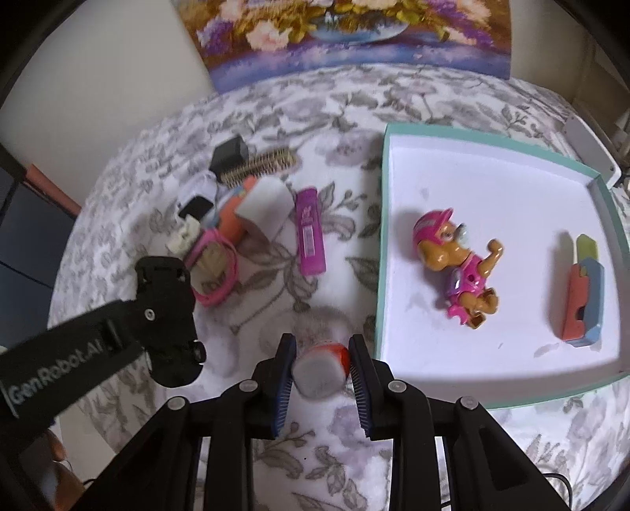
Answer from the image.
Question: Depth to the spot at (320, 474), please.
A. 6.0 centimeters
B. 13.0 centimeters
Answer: B

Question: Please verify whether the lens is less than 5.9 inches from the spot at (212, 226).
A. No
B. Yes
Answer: A

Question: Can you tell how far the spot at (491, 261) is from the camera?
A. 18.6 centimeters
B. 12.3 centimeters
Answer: B

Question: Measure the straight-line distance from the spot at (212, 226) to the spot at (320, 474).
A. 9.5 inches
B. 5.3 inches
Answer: A

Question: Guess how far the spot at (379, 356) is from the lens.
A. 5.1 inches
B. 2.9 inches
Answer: A

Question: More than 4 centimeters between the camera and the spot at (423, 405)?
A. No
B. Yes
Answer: B

